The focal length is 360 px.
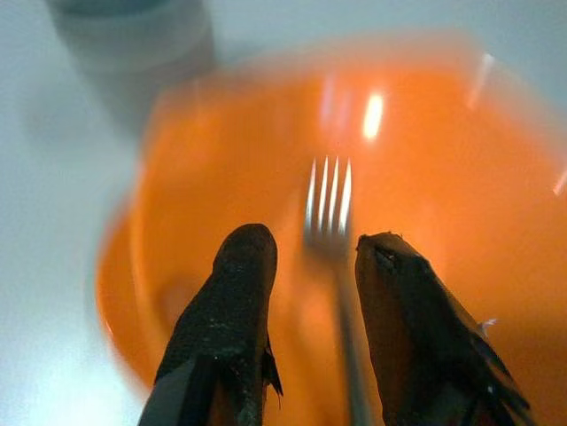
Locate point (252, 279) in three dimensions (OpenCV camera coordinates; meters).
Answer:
(-0.007, 0.013, 0.071)

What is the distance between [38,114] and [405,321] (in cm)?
26.5

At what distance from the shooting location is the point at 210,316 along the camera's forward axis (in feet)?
0.21

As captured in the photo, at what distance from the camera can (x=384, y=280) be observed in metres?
0.08

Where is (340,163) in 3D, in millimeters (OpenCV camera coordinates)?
(26, -23, 175)

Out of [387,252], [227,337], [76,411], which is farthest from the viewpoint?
[76,411]

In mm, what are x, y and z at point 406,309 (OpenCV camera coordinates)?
(23, 18, 68)

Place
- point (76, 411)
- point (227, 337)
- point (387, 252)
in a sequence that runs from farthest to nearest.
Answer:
1. point (76, 411)
2. point (387, 252)
3. point (227, 337)

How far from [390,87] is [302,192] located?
6.5cm

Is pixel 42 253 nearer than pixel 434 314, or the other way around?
pixel 434 314

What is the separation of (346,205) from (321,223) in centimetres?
1.5

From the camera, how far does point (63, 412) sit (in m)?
0.15

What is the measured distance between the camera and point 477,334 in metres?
0.06

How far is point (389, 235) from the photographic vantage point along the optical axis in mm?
94

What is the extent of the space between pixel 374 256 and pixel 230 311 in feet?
0.13

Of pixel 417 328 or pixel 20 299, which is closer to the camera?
pixel 417 328

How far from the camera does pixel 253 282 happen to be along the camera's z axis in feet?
0.23

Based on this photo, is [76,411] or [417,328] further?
[76,411]

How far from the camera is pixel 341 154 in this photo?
17.5 cm

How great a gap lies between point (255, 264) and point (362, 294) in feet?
0.12

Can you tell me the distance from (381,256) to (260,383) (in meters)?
0.04

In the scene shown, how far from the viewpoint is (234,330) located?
0.06 m

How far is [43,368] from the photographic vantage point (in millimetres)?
163
